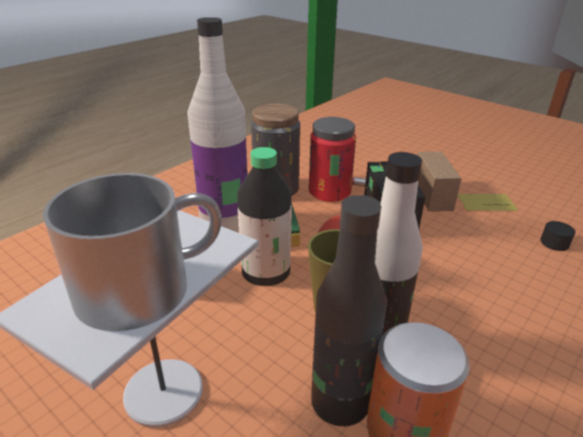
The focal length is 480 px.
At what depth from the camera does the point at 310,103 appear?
236.0 cm

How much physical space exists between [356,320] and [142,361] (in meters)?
0.265

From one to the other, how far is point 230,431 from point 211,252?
0.569ft

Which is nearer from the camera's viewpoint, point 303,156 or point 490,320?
point 490,320

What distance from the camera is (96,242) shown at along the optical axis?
1.004ft

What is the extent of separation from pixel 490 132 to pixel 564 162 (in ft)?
0.570

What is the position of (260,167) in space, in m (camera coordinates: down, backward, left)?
(-0.059, -0.553, 0.035)

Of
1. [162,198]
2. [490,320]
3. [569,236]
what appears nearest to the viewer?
[162,198]

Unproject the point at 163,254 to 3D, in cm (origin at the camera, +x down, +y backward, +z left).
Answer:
(2.5, -33.8, 9.0)

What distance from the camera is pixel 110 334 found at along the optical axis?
1.138 feet

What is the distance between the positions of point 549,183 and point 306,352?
0.602 metres

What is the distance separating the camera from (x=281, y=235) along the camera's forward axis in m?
0.592

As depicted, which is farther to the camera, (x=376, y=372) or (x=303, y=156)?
(x=303, y=156)

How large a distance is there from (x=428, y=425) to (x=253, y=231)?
0.955ft

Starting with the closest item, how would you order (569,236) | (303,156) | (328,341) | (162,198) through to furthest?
(162,198) < (328,341) < (569,236) < (303,156)

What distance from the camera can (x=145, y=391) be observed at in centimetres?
48.2

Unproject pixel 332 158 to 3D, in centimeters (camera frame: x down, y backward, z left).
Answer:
(-9.4, -75.8, -6.4)

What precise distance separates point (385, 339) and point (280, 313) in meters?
0.202

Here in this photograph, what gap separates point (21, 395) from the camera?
19.11 inches

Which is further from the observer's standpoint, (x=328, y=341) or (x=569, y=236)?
(x=569, y=236)

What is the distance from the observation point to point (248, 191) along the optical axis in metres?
0.566

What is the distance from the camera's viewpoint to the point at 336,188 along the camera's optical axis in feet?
2.585

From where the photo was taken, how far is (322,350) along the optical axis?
419 mm
